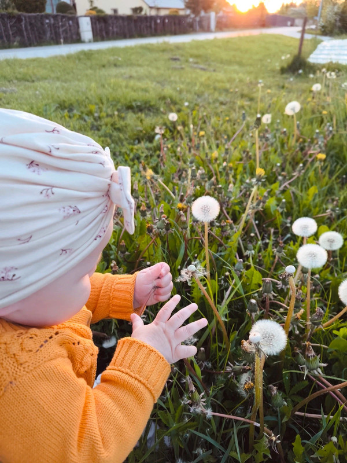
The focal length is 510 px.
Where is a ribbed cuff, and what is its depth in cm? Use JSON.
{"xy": [141, 364], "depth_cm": 56.6}
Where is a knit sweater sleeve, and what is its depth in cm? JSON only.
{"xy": [111, 296], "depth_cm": 71.7}
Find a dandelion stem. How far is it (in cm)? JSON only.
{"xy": [257, 397], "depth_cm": 55.9}
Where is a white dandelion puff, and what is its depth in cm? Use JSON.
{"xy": [269, 336], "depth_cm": 54.9}
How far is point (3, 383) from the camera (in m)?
0.499
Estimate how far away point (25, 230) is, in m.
0.484
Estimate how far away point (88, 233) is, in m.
0.530
